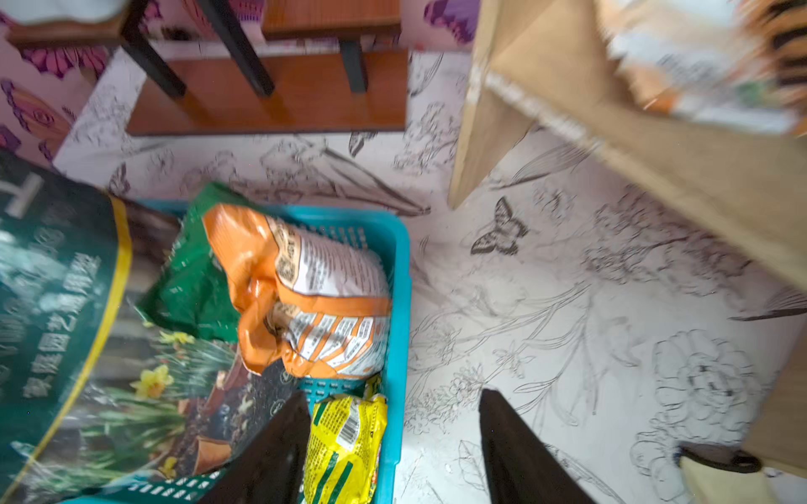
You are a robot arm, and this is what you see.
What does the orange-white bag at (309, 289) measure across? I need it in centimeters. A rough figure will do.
About 13 centimeters.

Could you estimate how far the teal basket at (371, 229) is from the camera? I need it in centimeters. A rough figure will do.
About 29 centimeters.

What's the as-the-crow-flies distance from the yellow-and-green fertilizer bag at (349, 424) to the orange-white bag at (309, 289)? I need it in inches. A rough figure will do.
About 5 inches.

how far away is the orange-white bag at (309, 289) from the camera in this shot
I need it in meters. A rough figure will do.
About 0.19 meters.

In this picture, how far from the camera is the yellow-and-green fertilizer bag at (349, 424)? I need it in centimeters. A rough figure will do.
About 24 centimeters.

